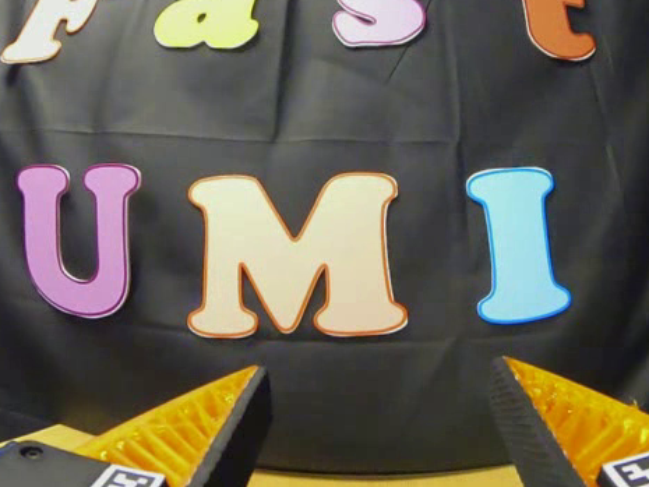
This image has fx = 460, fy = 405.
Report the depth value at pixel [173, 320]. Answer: 71 centimeters
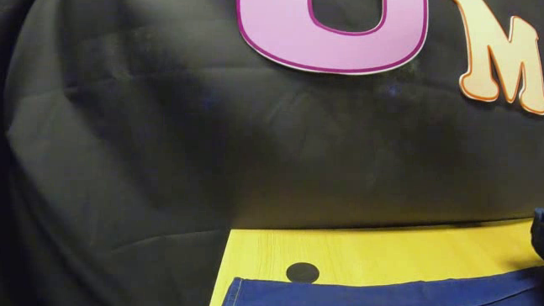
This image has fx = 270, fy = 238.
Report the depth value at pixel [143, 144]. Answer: 42 centimeters
